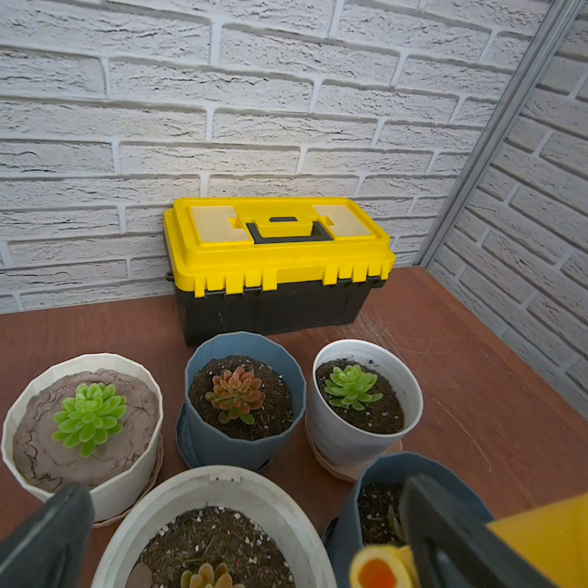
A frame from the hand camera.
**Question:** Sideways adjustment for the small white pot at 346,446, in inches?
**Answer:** 4.4 inches right.

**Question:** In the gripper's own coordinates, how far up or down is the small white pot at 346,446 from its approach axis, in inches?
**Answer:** 8.7 inches down.

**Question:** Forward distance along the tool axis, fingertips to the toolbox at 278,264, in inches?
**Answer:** ~15.5 inches.

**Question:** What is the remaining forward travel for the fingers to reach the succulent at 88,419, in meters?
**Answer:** ~0.170 meters.

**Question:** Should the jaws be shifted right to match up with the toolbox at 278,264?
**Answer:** Yes.

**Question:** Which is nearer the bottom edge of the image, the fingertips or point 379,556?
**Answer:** Point 379,556.

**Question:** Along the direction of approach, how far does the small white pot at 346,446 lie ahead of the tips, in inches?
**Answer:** ~8.2 inches.

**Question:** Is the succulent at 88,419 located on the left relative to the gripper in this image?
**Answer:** Yes.

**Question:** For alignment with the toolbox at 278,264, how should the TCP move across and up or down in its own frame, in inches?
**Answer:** 1.7 inches right, 3.3 inches down.

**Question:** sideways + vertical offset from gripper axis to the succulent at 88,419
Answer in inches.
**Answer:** 6.0 inches left, 5.7 inches down.

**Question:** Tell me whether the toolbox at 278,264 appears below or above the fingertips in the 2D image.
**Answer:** Above.

